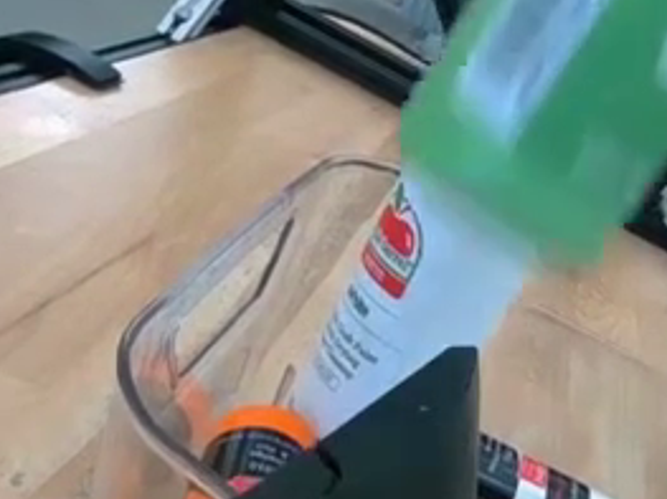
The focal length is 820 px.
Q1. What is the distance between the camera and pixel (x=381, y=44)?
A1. Approximately 73.5 centimetres.

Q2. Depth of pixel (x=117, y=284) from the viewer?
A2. Depth: 36.0 centimetres.

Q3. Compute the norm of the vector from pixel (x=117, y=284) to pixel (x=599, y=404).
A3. Roughly 23.7 centimetres in a straight line.

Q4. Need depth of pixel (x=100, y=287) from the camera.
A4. Maybe 35.5 centimetres.

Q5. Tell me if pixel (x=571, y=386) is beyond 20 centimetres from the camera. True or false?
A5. true

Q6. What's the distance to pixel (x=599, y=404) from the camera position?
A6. It's about 41.3 centimetres away.

